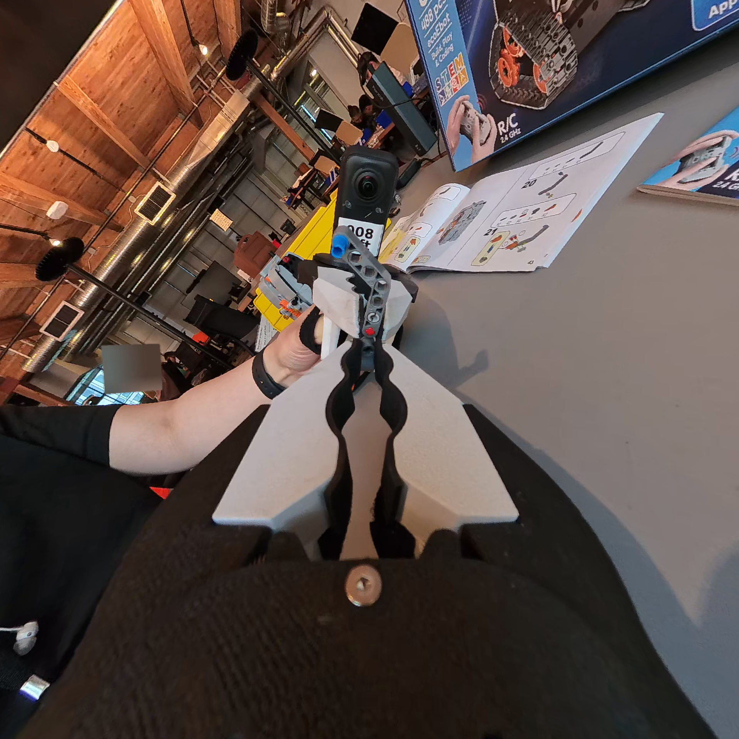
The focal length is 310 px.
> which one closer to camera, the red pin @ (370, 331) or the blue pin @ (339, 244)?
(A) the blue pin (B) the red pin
A
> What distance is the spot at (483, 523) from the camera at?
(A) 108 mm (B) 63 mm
B
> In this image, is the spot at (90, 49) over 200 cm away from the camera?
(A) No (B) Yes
B
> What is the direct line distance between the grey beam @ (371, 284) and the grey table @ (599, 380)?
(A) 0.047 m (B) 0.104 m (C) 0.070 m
B
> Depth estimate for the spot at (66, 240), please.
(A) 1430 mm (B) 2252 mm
B
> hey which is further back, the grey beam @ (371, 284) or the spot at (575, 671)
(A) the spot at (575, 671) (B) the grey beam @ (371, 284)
B
